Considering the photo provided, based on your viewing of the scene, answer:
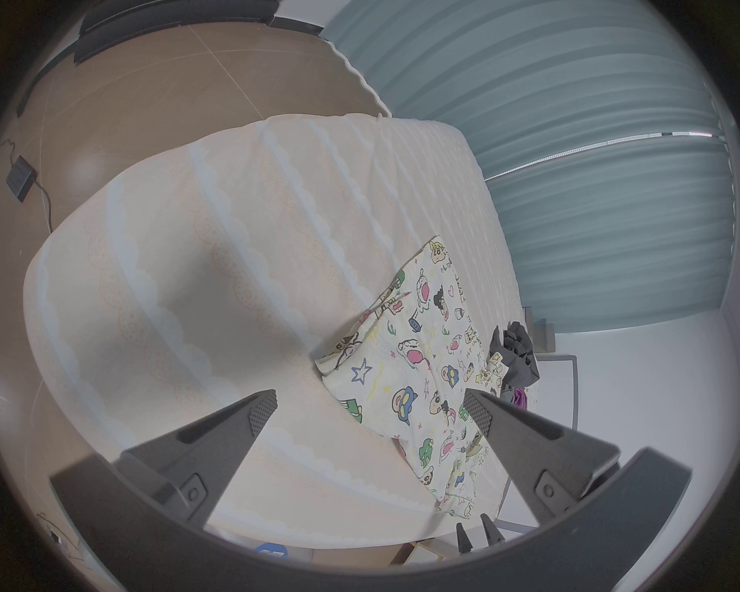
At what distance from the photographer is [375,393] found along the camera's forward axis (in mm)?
183

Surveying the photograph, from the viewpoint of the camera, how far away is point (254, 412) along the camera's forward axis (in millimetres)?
72

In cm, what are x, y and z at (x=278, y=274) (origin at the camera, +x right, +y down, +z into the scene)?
(-7.4, -1.7, 15.4)

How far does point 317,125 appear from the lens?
20.4 cm

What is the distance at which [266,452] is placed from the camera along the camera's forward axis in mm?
120

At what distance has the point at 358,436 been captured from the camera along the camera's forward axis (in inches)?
7.11

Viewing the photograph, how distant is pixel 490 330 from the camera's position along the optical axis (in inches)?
22.00

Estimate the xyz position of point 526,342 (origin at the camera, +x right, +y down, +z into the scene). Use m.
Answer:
(0.628, 0.185, 0.658)

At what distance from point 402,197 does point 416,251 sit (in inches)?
3.62

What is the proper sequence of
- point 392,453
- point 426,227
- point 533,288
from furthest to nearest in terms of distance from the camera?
point 533,288 → point 426,227 → point 392,453

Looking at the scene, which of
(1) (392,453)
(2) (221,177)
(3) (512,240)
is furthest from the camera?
(3) (512,240)

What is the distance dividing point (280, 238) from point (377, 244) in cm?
12.1

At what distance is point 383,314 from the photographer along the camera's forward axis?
0.694 feet

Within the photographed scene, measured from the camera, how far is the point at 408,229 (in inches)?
11.74

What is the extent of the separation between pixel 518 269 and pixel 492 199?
66.1cm

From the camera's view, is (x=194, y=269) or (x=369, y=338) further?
(x=369, y=338)

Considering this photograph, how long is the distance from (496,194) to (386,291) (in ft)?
4.76

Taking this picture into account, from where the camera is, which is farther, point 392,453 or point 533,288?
point 533,288

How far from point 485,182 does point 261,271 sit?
154.6 centimetres

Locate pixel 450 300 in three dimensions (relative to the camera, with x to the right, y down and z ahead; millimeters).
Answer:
(156, 9, 365)

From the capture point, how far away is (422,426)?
242 mm

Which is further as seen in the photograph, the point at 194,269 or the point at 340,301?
the point at 340,301
